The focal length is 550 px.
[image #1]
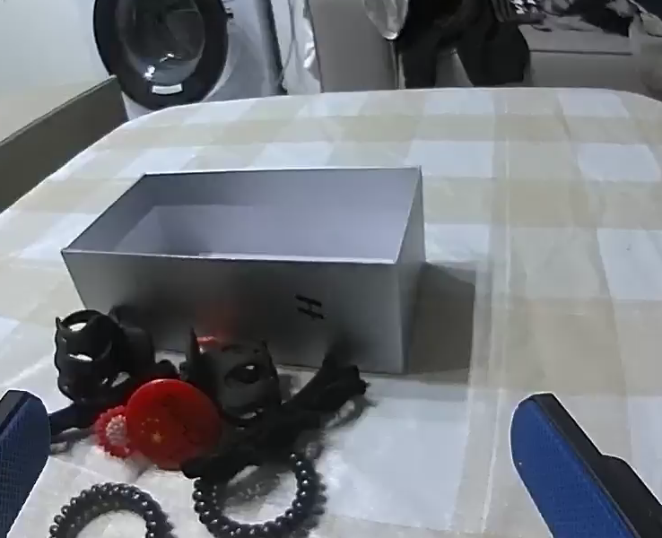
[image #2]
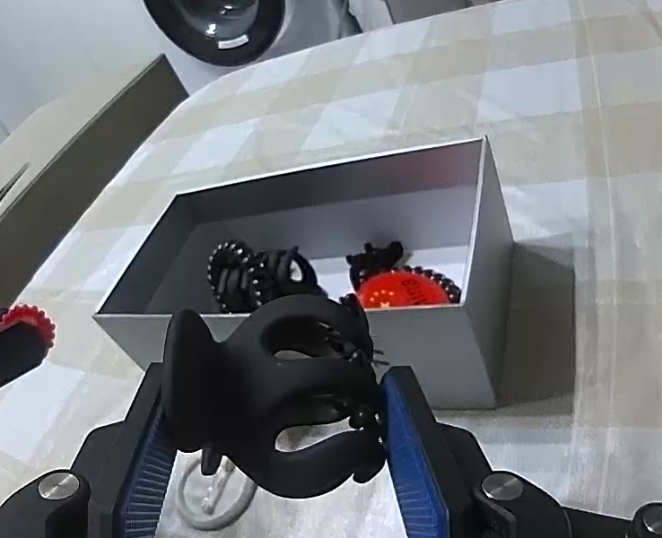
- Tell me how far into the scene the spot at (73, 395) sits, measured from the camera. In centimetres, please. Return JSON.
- {"value_cm": 32.1}
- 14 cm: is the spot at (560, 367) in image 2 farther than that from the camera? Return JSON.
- {"value": true}
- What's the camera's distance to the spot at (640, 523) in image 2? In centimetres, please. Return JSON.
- {"value_cm": 6.7}
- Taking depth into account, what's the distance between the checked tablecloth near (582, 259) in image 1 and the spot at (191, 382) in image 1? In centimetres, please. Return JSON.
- {"value_cm": 23.9}
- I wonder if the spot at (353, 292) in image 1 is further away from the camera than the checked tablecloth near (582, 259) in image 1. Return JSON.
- {"value": false}
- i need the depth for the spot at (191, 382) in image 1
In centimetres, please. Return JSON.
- {"value_cm": 23.1}
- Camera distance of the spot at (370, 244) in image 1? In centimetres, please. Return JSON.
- {"value_cm": 34.0}
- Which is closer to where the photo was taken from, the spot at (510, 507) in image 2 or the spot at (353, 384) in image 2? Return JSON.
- {"value": "spot at (510, 507) in image 2"}
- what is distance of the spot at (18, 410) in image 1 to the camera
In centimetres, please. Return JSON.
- {"value_cm": 9.3}
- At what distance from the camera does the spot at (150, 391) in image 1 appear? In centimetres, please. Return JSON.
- {"value_cm": 22.5}
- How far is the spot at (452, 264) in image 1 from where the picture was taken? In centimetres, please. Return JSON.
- {"value_cm": 33.5}
